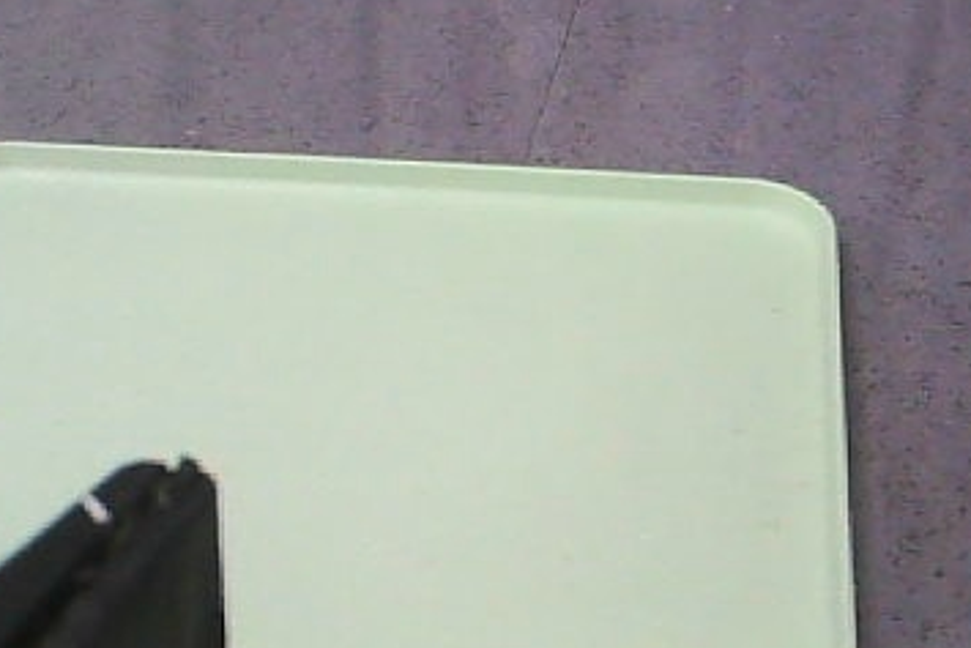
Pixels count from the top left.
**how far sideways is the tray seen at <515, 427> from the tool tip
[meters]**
From here, 0.021 meters to the left.

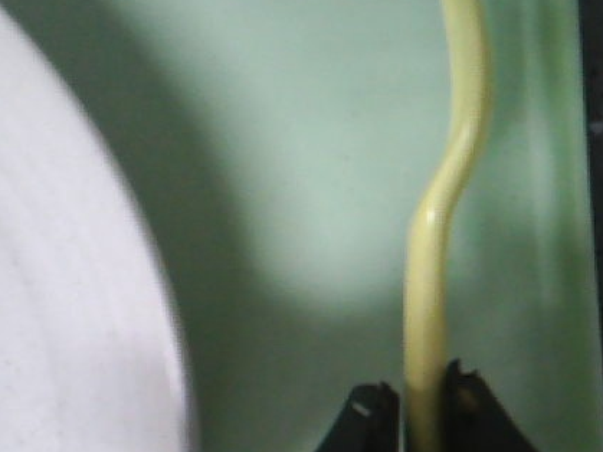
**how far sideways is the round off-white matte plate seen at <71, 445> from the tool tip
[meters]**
From here, 0.071 meters to the left.

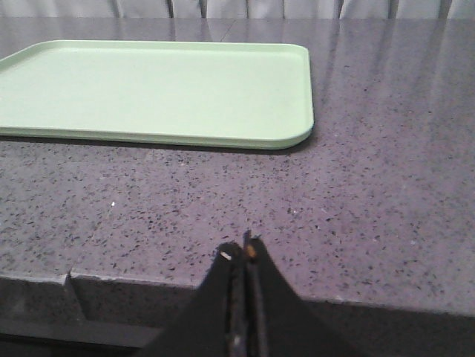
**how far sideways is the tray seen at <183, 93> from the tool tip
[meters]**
From here, 0.059 meters to the left.

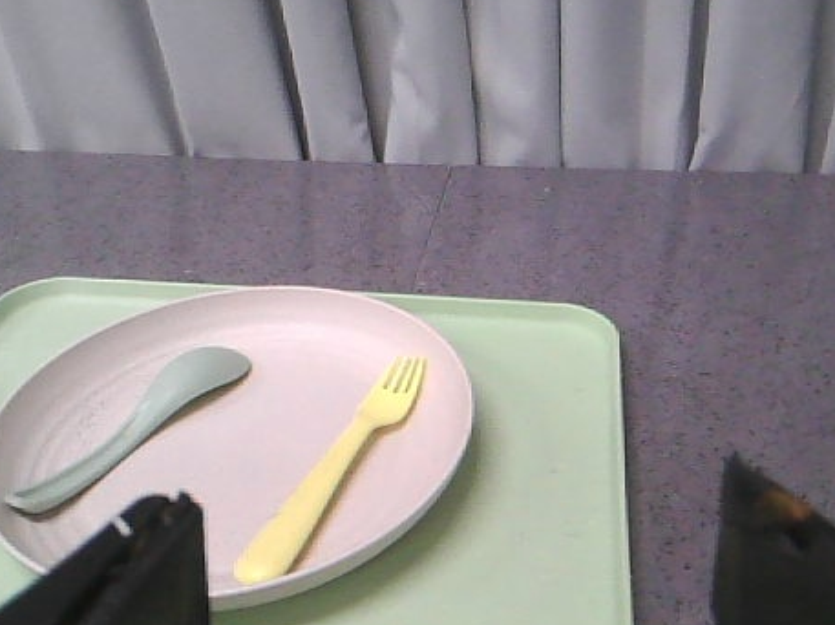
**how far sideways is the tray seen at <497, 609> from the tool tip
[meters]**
From here, 0.020 meters to the right.

